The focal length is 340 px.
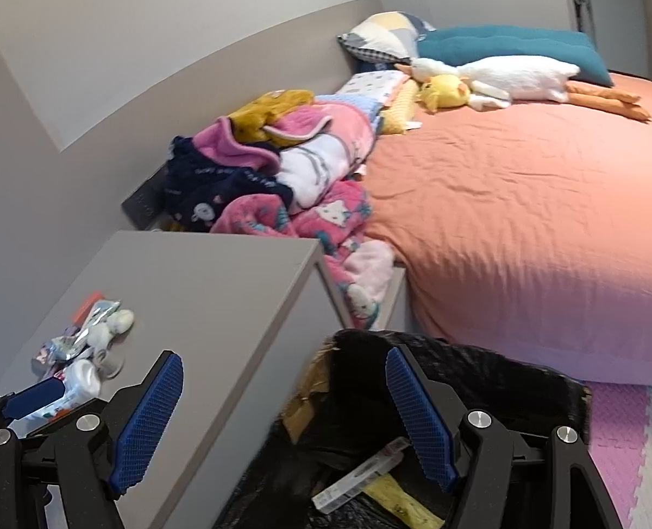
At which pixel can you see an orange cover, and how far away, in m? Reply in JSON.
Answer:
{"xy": [528, 217], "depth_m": 0.687}

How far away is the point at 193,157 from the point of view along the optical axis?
0.603 metres

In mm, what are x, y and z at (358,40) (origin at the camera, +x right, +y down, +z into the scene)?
(200, -1124, 1403)

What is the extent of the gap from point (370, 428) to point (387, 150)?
870 millimetres

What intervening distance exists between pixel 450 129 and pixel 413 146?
0.168m

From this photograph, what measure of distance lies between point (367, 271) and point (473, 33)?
162.5 cm

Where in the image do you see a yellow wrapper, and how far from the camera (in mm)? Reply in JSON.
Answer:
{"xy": [403, 503], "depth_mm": 370}

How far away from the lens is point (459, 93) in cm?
110.3

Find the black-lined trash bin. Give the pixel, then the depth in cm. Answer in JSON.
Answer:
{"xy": [463, 358], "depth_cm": 33.0}

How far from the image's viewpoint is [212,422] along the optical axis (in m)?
0.254

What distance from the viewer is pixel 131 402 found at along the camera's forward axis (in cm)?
7.9

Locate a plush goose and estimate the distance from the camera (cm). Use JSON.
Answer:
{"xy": [512, 76], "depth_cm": 102.5}

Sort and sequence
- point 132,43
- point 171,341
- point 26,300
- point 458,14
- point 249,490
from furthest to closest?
point 458,14 > point 132,43 > point 26,300 > point 171,341 > point 249,490

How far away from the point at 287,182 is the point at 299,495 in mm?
578

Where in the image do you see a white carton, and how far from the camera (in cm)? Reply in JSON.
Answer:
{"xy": [360, 475], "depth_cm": 41.4}

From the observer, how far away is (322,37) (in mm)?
1278

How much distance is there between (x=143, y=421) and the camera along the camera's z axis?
76 millimetres

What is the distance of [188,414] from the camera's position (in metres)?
0.264

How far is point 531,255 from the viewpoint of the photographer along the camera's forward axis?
2.057 ft

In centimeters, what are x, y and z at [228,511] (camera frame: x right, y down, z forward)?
(-9.3, 25.9, 26.6)

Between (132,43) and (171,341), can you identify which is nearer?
(171,341)

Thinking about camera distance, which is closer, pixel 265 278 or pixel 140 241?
pixel 265 278
